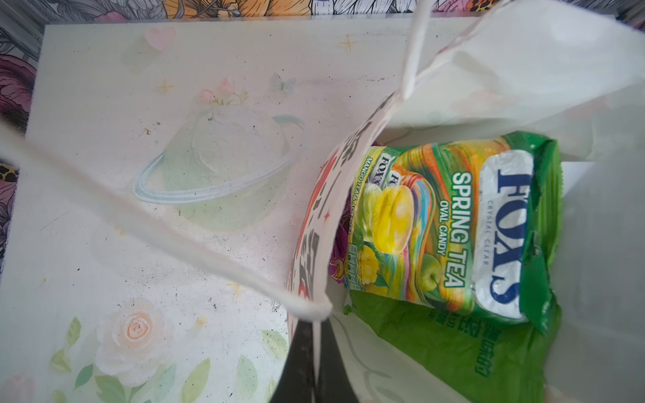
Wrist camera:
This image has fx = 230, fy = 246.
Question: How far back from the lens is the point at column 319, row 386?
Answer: 6.8 cm from the camera.

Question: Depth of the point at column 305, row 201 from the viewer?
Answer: Looks like 35.3 cm.

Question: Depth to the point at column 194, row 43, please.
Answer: About 40.2 cm from the camera.

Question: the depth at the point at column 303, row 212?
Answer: Roughly 35.0 cm.

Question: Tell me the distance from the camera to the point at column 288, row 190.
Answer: Somewhere near 35.5 cm.

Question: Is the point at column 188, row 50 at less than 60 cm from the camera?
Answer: yes

